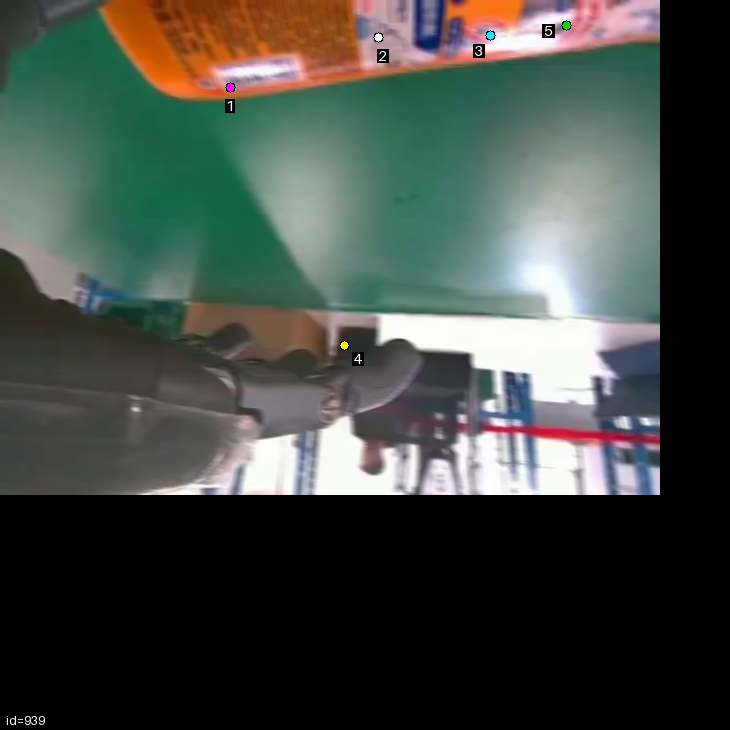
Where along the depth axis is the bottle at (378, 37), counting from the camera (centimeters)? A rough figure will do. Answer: Approx. 14 centimeters.
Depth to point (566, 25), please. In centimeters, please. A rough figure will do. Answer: Approx. 14 centimeters.
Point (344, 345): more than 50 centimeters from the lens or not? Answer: Yes.
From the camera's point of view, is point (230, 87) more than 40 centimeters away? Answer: No.
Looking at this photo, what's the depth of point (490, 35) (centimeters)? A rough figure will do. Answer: Approx. 14 centimeters.
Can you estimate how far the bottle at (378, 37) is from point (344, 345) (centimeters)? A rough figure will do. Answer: Approx. 79 centimeters.
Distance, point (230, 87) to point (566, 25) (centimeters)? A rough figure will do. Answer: Approx. 11 centimeters.
